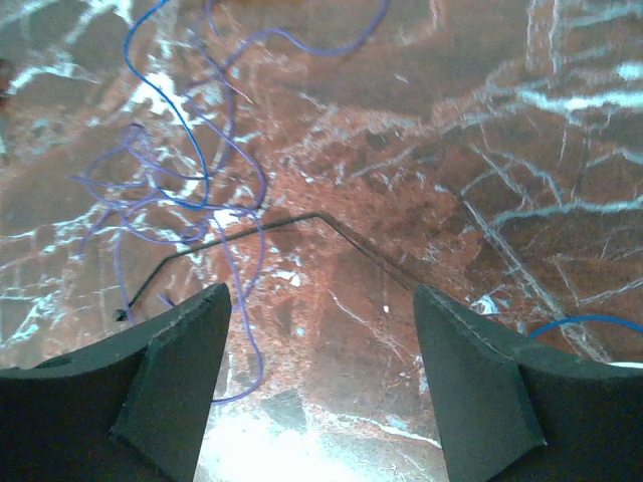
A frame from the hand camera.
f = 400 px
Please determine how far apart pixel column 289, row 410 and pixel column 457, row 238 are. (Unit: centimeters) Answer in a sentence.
The vector from pixel column 289, row 410 to pixel column 457, row 238 has a length of 13.6 cm.

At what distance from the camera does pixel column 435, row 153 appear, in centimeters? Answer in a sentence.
The z-distance from the camera to pixel column 435, row 153 is 22.1 cm.

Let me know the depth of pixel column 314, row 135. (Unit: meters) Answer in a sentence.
Pixel column 314, row 135 lies at roughly 0.251 m from the camera.

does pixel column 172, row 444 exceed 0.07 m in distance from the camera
yes

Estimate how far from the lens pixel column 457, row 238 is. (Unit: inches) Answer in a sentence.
Relative to the camera, pixel column 457, row 238 sits at a depth of 8.2 in.

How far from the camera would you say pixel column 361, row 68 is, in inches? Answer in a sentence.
The range from the camera to pixel column 361, row 68 is 9.7 in.

